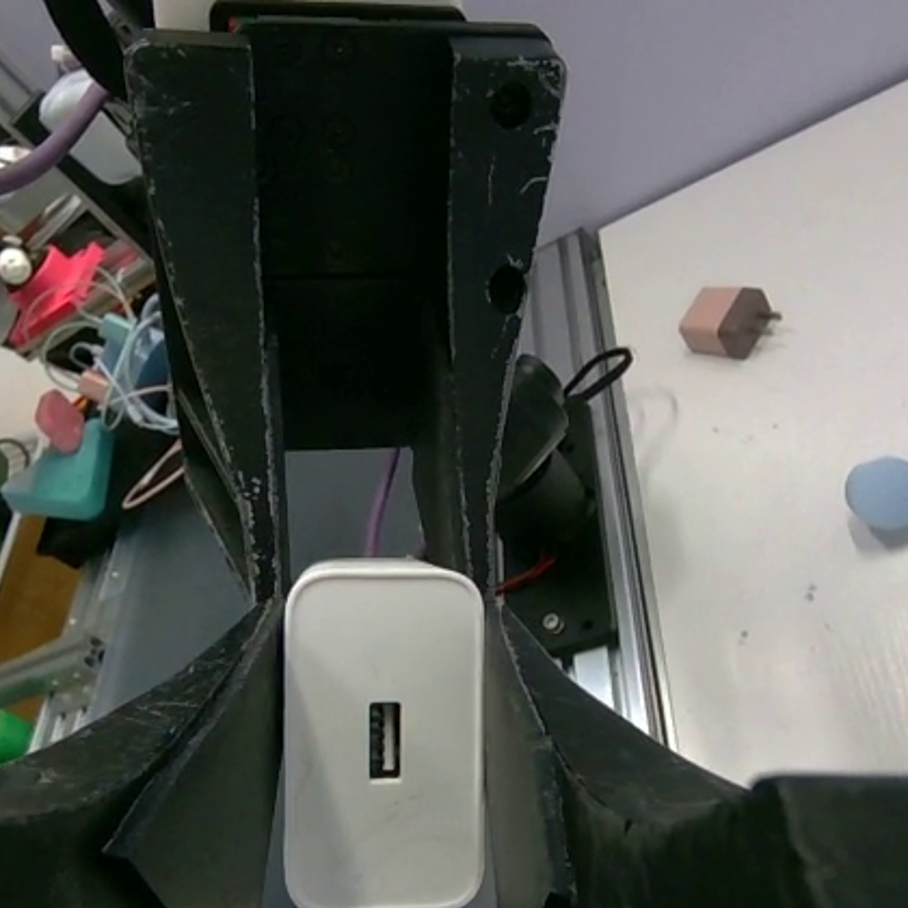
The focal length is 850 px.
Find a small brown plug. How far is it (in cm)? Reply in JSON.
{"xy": [727, 323], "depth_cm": 55.1}
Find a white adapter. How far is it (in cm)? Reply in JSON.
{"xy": [385, 636], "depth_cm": 13.4}
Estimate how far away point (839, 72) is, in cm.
62.1
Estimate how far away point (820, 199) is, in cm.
59.7
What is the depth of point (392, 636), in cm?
13.4
